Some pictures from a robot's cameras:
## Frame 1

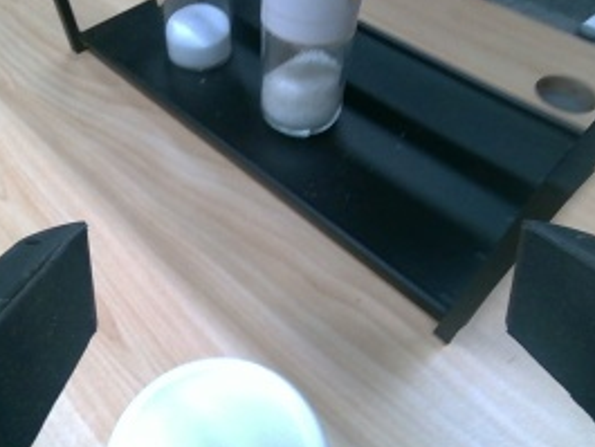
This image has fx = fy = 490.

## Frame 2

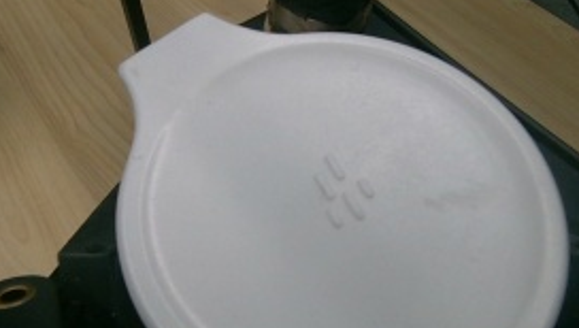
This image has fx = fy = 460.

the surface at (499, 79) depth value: 391 mm
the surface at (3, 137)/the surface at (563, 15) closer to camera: the surface at (3, 137)
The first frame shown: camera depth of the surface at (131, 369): 266 mm
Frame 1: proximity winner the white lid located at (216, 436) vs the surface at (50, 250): the surface at (50, 250)
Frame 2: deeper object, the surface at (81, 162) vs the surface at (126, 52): the surface at (126, 52)
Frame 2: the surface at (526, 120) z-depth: 347 mm
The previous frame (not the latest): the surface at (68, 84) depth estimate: 400 mm
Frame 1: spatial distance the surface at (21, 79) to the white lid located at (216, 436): 391 mm
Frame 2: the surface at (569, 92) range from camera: 390 mm
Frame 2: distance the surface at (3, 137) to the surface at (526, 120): 380 mm
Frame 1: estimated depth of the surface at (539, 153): 366 mm
